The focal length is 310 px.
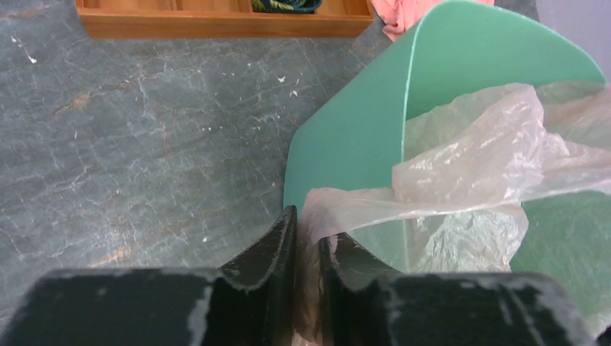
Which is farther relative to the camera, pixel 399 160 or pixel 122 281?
pixel 399 160

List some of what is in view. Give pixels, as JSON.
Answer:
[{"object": "bin wall", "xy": [353, 137]}, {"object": "film", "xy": [461, 166]}]

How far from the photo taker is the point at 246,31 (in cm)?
38.8

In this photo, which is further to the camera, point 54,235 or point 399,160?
point 54,235

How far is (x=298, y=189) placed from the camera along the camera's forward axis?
33.9cm

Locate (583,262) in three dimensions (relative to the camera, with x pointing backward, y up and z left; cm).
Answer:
(-23.8, -6.8, -21.0)

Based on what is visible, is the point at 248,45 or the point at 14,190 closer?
the point at 14,190

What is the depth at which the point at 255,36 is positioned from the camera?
1.331 feet

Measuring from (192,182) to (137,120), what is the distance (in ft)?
0.297

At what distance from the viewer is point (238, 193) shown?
15.01 inches

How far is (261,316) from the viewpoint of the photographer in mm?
49

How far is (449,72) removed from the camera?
0.264 metres

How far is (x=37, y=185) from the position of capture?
30.7 cm

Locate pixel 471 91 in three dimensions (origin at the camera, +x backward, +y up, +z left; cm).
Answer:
(-28.6, 7.7, -14.9)

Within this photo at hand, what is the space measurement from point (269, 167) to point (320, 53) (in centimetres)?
18.2

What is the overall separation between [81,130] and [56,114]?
0.026 meters

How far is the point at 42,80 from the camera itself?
0.317m

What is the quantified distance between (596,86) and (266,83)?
332mm
